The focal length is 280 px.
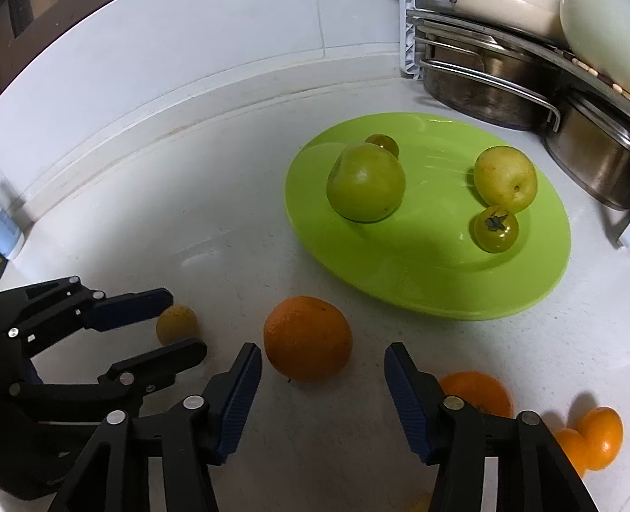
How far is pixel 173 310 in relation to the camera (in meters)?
0.14

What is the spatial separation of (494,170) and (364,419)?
0.17 meters

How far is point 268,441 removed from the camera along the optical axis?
0.11 meters

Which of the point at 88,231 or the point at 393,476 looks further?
the point at 88,231

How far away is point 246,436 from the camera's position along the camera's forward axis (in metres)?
0.12

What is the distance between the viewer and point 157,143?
336mm

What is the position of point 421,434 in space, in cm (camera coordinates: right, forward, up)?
(3.0, 6.4, -5.0)

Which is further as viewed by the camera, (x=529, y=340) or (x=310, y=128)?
(x=310, y=128)

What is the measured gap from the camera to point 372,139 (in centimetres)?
20.5

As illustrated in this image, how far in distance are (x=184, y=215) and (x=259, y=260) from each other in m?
0.10

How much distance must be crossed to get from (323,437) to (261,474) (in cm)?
3.7

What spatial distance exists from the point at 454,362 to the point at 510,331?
4.2 centimetres

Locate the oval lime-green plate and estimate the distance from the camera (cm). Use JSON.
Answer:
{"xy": [523, 288], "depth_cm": 12.4}

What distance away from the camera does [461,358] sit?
0.408ft

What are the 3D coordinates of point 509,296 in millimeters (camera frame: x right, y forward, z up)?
(104, 122, -20)

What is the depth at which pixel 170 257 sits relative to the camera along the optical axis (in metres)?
0.19

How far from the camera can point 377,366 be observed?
13.0 cm

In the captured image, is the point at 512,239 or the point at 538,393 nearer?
the point at 538,393
